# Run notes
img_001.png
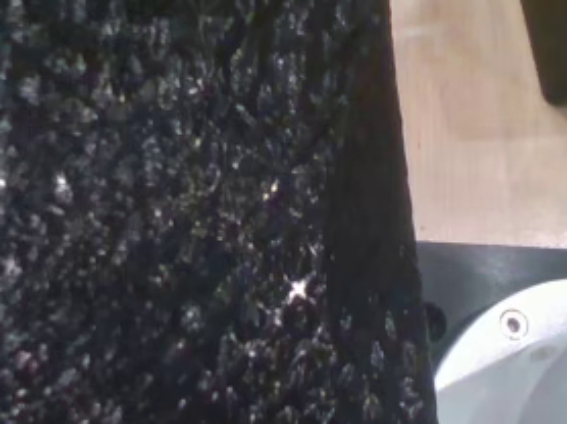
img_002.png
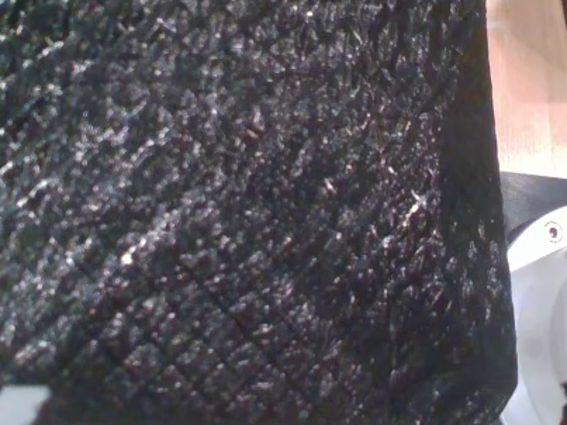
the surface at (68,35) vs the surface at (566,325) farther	The surface at (566,325).
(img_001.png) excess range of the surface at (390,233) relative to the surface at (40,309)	0.04 m.
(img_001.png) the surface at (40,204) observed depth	0.24 m.
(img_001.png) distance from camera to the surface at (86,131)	0.25 m.
